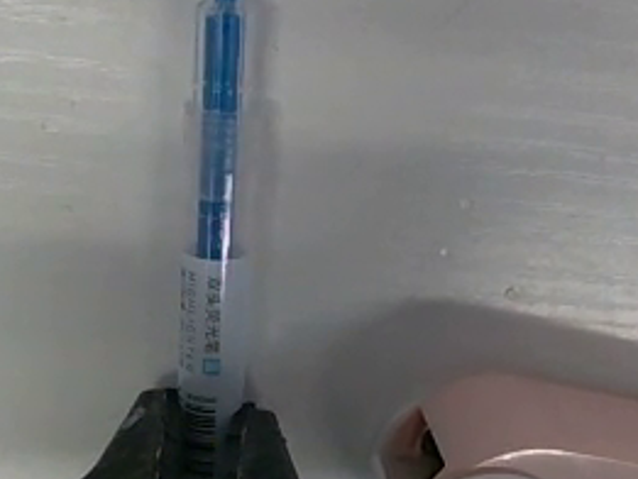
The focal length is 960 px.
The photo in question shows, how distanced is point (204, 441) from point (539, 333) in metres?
0.058

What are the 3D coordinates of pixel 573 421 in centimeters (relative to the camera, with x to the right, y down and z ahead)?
(3.7, 2.6, 14.0)

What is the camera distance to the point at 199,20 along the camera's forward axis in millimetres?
130

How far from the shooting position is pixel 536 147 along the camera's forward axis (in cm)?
14.1

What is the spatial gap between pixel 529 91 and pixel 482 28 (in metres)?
0.011

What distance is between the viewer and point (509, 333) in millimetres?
150

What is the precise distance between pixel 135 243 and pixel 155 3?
0.034 m

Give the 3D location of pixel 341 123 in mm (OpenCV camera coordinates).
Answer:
(3, -16, 137)

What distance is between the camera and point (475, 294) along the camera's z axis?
147 mm

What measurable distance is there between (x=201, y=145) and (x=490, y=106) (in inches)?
1.60

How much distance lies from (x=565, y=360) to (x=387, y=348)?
1.12 inches

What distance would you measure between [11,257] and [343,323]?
5.0 cm

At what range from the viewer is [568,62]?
13.7 cm

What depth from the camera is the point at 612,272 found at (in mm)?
148

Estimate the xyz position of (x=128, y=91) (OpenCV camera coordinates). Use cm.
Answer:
(-2.6, -2.0, 13.2)

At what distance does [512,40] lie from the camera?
0.135m

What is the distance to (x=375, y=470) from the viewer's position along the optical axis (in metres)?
0.155

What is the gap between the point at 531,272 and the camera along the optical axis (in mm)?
147
